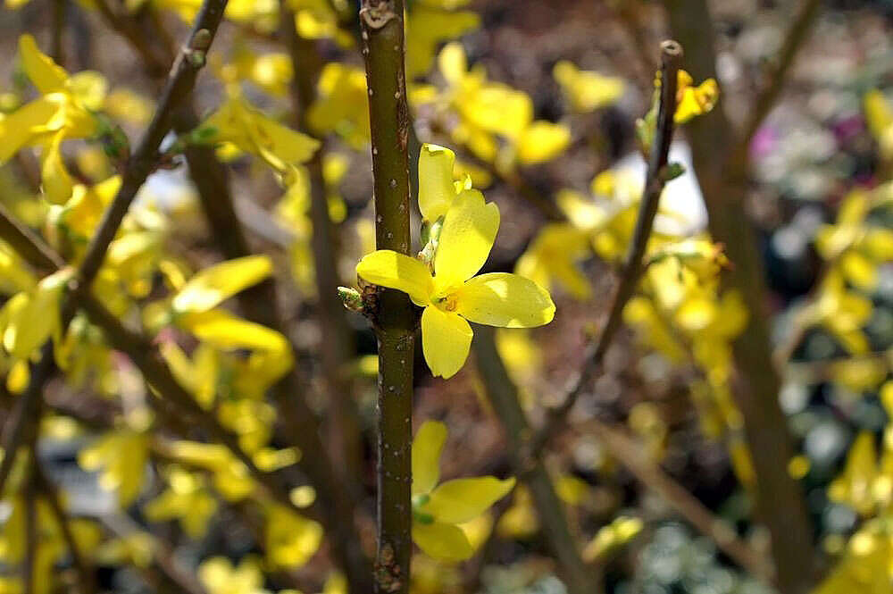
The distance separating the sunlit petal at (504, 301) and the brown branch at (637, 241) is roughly 6.5 centimetres.
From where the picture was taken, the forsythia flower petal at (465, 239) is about 23.8 centimetres away.
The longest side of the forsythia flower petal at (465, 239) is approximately 1.7 centimetres.
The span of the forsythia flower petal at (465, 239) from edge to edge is 0.9 centimetres.
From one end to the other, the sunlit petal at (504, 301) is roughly 1.7 centimetres.
